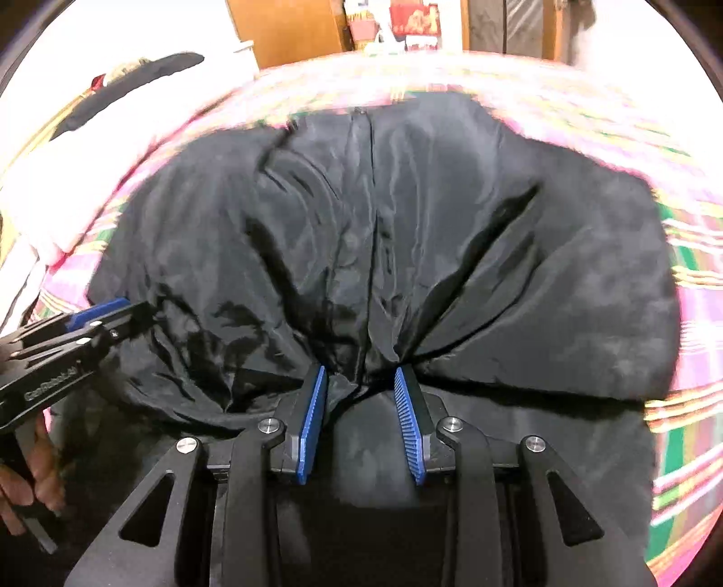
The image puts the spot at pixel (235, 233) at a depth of 13.7 centimetres.
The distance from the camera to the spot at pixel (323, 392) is 10.1 centimetres.
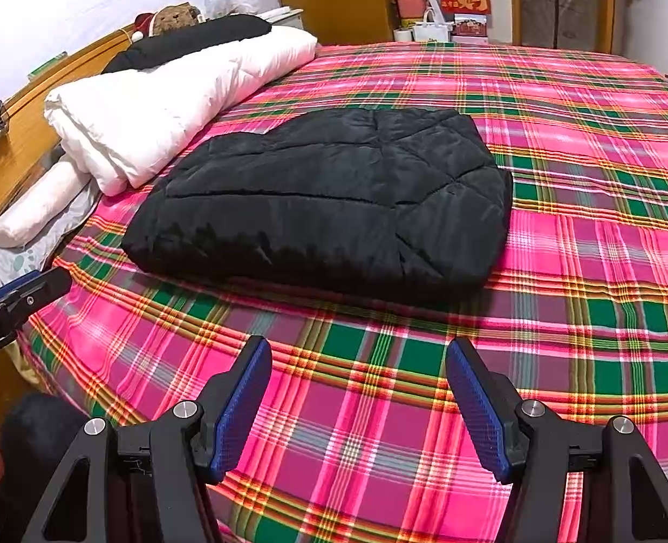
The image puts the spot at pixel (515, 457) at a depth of 6.2 centimetres.
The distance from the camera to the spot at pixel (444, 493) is 21.0 centimetres.
